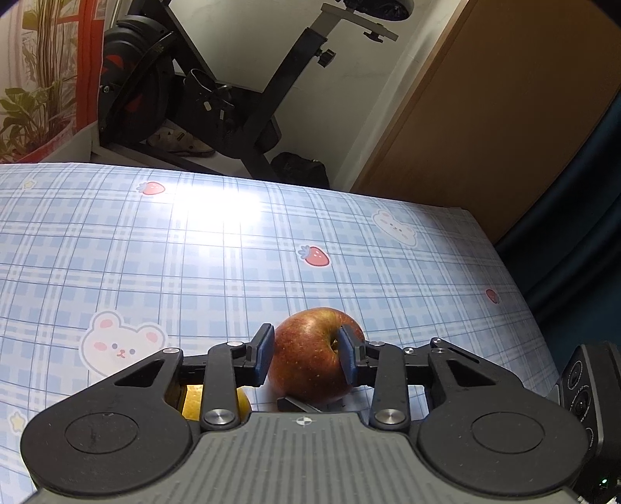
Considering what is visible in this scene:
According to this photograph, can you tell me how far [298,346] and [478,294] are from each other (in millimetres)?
293

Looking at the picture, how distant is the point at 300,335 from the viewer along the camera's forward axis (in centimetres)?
15.5

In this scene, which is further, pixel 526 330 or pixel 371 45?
pixel 371 45

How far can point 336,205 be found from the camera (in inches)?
13.48

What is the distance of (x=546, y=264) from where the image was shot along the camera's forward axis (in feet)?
1.43

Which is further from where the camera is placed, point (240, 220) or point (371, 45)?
point (371, 45)

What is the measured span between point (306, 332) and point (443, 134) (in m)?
0.41

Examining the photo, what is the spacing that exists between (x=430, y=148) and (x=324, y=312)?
0.39 metres

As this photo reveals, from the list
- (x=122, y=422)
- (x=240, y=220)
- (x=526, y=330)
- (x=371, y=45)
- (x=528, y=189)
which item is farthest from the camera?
(x=371, y=45)

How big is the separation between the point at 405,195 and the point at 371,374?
0.46 m

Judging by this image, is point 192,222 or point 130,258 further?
point 192,222

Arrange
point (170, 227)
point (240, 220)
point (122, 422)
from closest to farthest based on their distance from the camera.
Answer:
point (122, 422), point (170, 227), point (240, 220)

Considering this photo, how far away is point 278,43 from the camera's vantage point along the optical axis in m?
0.84

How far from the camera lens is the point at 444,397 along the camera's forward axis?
6.3 cm

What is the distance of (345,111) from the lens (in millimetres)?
1001

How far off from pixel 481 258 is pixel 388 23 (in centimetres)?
74.4

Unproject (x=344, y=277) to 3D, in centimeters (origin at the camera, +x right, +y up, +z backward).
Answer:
(3.0, -1.7, -27.2)

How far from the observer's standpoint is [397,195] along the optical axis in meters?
0.51

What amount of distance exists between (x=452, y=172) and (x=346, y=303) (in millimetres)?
346

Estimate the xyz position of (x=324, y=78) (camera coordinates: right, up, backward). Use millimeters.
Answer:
(46, 658, -914)

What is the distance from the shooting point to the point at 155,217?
0.774 feet

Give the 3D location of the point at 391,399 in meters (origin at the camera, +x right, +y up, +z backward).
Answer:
(0.020, -0.036, -0.066)

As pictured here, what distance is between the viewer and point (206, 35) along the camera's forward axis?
824 mm
